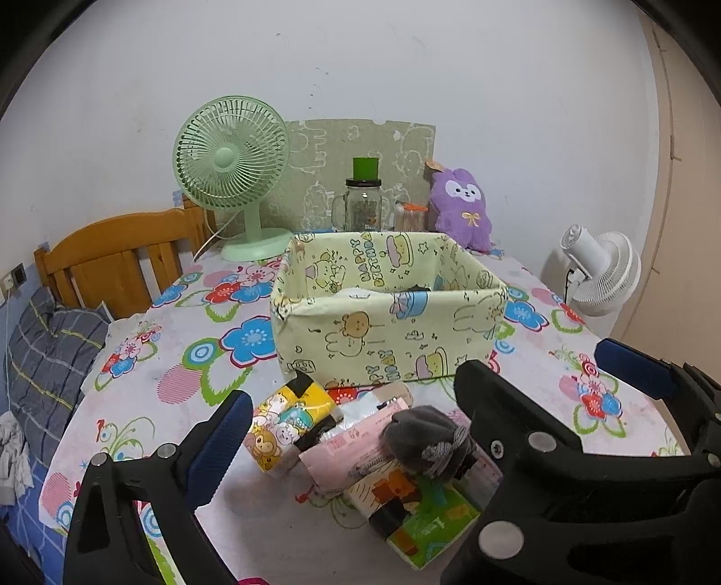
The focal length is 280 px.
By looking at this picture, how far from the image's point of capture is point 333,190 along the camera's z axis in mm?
622

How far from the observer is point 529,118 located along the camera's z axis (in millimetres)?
521

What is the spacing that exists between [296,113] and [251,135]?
23.9 centimetres

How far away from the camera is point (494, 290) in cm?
21.1

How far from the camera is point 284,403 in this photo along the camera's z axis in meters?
0.19

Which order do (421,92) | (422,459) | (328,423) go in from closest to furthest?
(422,459) < (328,423) < (421,92)

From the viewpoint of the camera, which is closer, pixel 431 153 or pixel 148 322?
pixel 148 322

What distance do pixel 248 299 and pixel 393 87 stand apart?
1.886 feet

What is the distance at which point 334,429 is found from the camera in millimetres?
191

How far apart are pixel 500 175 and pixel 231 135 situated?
0.66 metres

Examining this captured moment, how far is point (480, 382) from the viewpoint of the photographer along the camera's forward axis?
0.256 feet

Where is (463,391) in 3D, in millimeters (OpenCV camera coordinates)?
(33, 26, 86)

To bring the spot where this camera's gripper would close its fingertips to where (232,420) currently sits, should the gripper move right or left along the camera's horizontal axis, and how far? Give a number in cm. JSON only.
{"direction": "left", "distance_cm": 4.8}

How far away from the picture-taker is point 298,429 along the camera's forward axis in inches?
6.74

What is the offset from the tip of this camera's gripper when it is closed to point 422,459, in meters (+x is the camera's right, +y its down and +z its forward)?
(0.034, 0.048, 0.011)

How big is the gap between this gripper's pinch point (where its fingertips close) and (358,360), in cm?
9.3

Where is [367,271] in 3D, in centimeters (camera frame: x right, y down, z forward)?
(0.5, -5.3, 33.9)

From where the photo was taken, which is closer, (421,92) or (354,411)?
(354,411)

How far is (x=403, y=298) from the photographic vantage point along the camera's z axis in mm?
195

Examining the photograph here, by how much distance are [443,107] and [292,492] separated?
764 millimetres

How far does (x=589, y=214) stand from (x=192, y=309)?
3.750 feet

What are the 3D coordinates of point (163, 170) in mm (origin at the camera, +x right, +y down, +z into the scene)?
(-524, -378, 514)

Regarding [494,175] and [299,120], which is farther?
[494,175]

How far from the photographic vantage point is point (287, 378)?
0.23 m

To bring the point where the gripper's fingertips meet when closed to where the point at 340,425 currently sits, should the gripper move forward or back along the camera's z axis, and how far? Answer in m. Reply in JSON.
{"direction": "forward", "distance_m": 0.066}

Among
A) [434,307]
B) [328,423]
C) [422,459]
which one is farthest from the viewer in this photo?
[434,307]

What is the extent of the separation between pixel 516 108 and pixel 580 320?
594 millimetres
